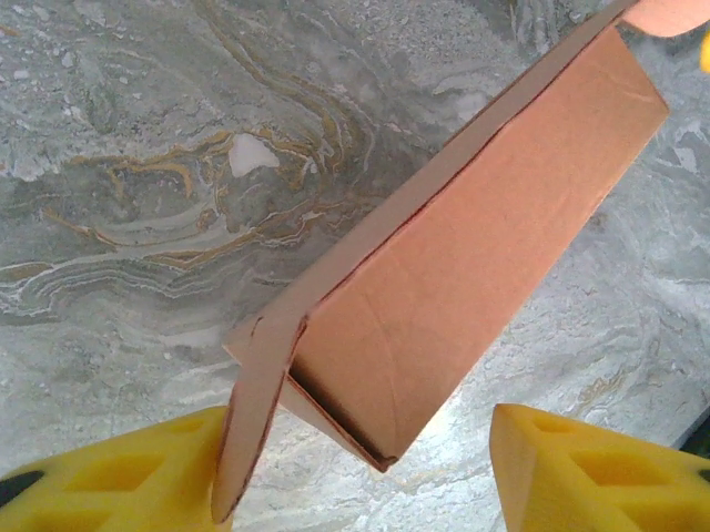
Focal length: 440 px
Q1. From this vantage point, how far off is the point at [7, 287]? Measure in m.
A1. 0.147 m from the camera.

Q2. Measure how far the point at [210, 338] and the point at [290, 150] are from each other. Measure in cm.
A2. Best guess: 8.9 cm.

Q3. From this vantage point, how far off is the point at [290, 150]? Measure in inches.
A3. Somewhere near 7.7 in.

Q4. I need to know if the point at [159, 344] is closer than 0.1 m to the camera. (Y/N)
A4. N

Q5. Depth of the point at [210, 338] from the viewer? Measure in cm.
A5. The depth is 17.8 cm.

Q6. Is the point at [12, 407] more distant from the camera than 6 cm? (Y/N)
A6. Y

